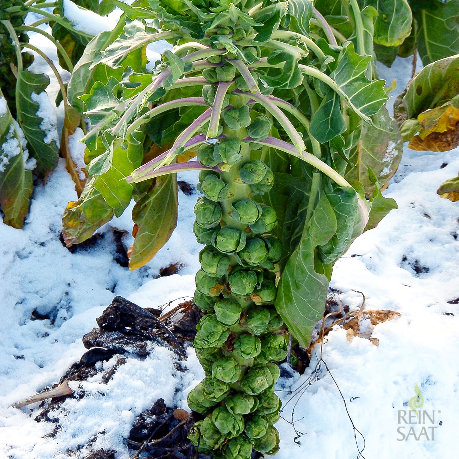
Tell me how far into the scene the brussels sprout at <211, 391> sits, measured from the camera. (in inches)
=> Close to 29.5 in.
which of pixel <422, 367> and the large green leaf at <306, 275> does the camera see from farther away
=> I think pixel <422, 367>.
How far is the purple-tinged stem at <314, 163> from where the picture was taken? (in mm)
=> Close to 680 mm.
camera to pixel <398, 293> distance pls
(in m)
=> The depth is 1.023 m.
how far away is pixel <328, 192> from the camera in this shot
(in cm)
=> I'd estimate 70.6 cm.
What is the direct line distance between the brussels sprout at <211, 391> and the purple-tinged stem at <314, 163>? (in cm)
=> I'd say 26.8 cm.
